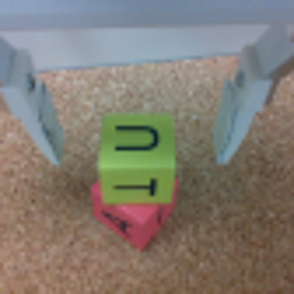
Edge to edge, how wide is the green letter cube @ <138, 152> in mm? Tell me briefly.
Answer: Approximately 32 mm.
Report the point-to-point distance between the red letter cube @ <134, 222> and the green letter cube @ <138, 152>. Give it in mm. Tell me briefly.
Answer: I'd say 41 mm.
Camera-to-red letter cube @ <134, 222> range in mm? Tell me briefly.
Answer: I'd estimate 186 mm.
